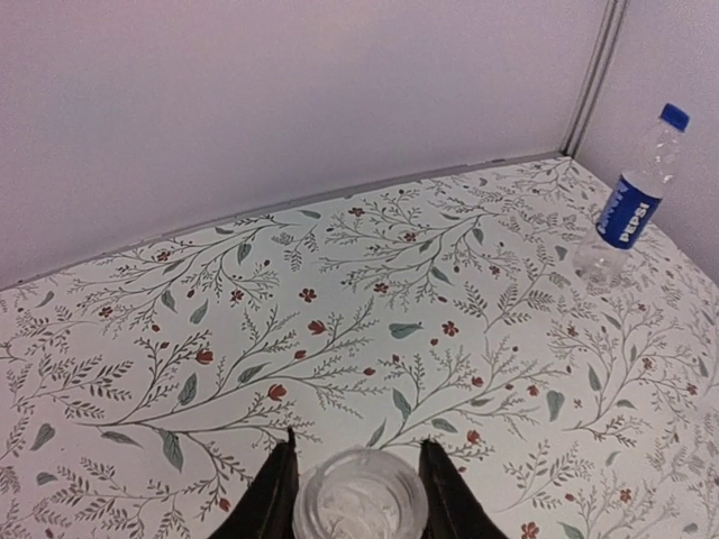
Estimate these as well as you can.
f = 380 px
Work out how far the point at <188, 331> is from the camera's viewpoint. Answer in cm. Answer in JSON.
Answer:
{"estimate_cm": 33.1}
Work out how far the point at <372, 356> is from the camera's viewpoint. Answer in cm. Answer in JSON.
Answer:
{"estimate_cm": 33.2}
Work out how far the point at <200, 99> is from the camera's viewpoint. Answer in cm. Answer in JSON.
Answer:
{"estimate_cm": 35.3}
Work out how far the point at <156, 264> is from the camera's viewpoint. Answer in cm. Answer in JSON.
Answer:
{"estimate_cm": 38.7}
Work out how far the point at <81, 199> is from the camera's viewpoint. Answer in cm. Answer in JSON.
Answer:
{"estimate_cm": 35.1}
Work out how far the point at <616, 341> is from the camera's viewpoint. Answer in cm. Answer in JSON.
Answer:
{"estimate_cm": 35.6}
